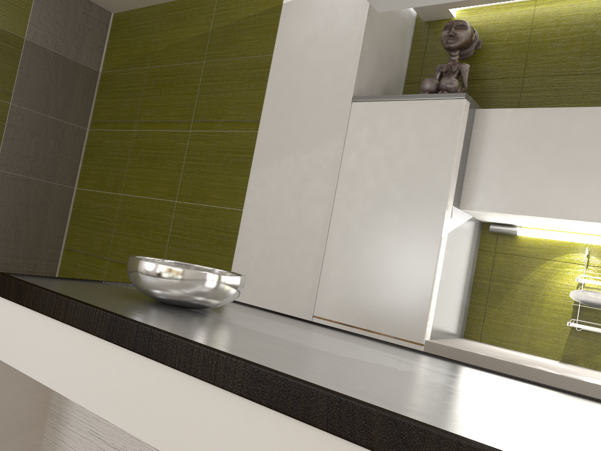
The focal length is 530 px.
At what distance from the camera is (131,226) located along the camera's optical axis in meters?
3.23

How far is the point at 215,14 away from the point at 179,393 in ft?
8.75

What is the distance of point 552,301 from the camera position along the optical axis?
7.37 feet

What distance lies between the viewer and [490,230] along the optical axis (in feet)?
7.91

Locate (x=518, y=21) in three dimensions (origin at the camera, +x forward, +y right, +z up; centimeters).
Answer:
(252, 104, 97)

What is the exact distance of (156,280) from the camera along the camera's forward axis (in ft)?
4.19

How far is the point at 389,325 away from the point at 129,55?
2.55m

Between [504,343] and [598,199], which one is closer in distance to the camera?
[598,199]

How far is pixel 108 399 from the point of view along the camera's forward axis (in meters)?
1.01

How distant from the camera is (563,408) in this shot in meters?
0.95

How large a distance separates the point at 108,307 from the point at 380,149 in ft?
4.88

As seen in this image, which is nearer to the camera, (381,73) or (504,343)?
(504,343)

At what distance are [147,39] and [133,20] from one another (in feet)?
0.84

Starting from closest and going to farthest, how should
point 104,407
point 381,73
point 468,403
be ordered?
1. point 468,403
2. point 104,407
3. point 381,73

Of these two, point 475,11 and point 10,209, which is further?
point 10,209

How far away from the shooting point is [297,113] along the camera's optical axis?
261cm

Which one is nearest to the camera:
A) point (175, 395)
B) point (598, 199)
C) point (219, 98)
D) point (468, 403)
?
point (468, 403)

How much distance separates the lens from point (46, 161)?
3.46 meters

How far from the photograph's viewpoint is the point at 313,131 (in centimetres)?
254

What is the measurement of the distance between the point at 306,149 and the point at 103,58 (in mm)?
1986

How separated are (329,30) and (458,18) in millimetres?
691

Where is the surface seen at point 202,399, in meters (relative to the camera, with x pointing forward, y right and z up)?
(0.88, -0.16, -0.29)

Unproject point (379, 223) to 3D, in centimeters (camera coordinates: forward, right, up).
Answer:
(226, 34, 1)
